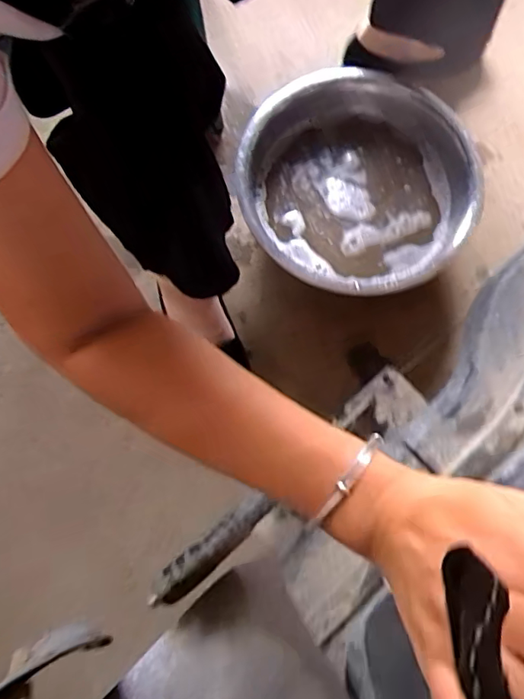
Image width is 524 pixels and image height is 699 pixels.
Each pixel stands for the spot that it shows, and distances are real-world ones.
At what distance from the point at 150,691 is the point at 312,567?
0.538ft

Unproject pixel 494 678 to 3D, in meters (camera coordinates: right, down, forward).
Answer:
(0.053, 0.075, 0.121)

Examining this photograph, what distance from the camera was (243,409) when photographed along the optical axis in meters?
0.314

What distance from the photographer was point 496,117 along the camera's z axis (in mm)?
866

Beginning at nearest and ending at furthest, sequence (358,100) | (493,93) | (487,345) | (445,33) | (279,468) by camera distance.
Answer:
(279,468) → (487,345) → (445,33) → (358,100) → (493,93)

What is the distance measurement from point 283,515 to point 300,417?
0.227m

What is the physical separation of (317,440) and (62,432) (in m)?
0.555

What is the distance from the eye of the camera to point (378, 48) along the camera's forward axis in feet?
2.681

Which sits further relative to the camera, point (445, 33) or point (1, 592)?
point (1, 592)

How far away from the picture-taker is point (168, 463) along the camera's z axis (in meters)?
0.723

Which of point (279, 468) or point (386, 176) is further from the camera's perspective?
point (386, 176)

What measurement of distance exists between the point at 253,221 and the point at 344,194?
6.42 inches

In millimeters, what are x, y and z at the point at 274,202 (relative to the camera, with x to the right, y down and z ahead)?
(19, -218, 786)

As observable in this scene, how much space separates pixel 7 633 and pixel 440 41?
1025 millimetres

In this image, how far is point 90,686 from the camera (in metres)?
0.657

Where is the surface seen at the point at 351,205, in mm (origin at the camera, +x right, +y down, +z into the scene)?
(132, -213, 785)

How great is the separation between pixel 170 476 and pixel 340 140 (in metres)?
0.559

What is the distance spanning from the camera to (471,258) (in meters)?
0.808

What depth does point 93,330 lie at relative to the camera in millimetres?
303

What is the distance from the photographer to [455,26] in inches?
25.99

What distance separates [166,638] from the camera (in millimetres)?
445

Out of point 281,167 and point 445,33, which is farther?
point 281,167

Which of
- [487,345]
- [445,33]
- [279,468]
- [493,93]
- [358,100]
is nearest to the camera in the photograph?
[279,468]
